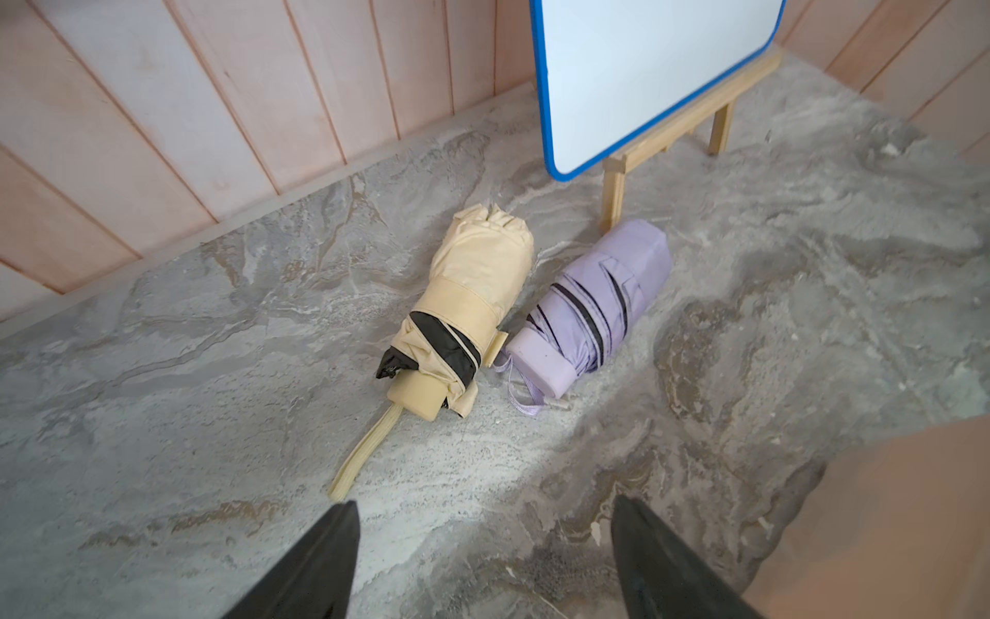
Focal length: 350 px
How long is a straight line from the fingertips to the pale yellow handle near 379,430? approx. 16.8 cm
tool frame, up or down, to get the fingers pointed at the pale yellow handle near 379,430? down
